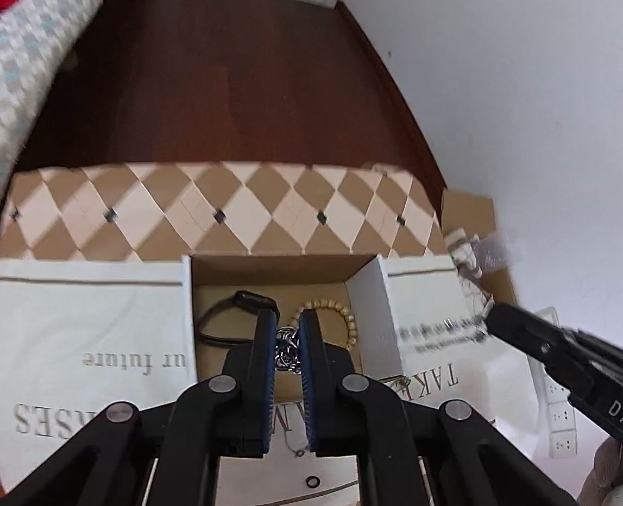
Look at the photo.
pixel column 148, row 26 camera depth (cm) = 108.2
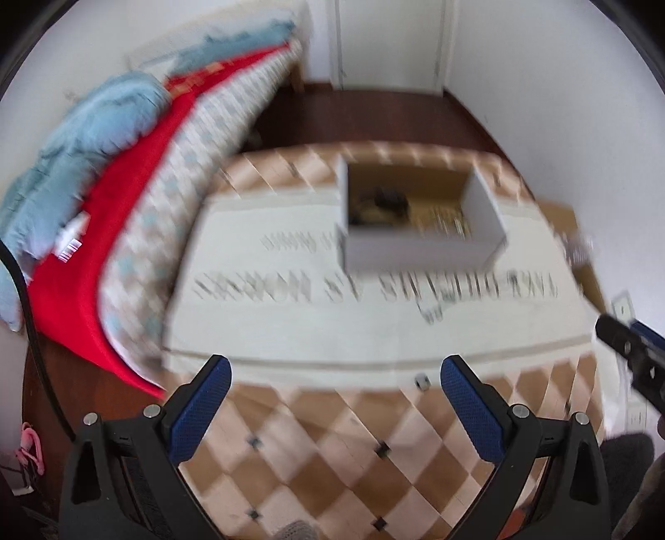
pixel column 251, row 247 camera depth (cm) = 31.1
